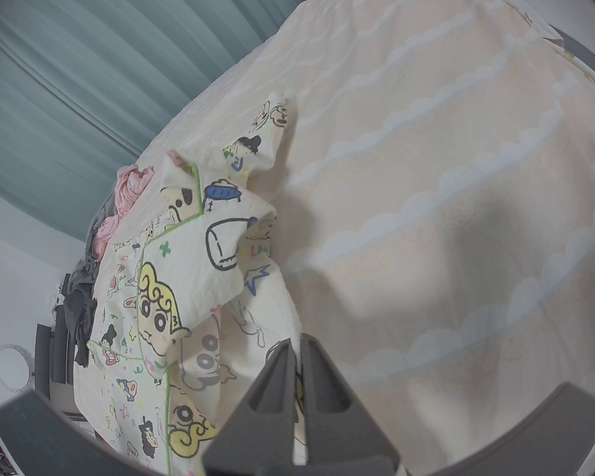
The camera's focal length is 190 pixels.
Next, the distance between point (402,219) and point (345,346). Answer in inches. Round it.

3

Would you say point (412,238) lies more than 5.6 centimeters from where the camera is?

Yes

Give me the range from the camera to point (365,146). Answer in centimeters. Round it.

15

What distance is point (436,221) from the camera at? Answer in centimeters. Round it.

10

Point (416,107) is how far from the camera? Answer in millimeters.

127

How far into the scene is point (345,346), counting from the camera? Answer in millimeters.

102

